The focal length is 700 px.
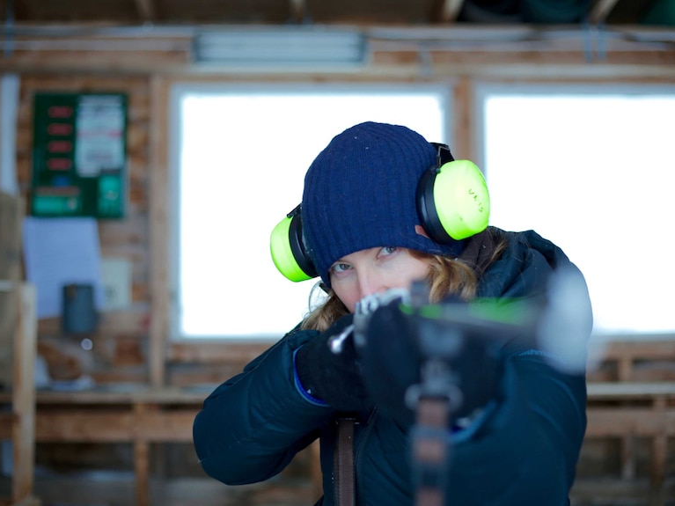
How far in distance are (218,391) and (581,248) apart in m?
3.93

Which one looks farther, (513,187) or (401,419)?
(513,187)

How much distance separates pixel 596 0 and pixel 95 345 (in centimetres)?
403

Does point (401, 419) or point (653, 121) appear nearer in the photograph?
point (401, 419)

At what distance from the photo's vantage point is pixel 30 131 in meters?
4.75

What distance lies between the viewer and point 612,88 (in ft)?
16.0

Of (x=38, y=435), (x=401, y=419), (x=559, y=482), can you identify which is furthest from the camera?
(x=38, y=435)

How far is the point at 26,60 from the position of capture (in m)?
4.54

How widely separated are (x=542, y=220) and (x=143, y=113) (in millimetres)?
2825

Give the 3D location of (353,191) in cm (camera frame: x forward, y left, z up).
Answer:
(125, -3, 11)

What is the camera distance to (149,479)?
173 inches

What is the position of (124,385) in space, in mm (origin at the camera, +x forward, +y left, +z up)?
(4641, 1409, -879)

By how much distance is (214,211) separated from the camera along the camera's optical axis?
481 centimetres

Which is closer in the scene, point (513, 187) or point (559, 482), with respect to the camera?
point (559, 482)

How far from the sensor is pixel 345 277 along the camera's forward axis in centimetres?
138

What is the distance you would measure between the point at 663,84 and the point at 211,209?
128 inches

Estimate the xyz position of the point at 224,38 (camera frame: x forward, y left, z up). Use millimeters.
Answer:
(4411, 707, 1347)

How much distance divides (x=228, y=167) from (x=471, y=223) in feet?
12.4

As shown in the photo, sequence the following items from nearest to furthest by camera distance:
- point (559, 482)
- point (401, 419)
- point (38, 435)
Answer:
1. point (401, 419)
2. point (559, 482)
3. point (38, 435)

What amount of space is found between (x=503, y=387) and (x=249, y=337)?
401 centimetres

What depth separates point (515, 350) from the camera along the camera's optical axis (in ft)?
3.60

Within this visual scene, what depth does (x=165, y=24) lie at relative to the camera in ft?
15.4

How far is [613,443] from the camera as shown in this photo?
4907mm
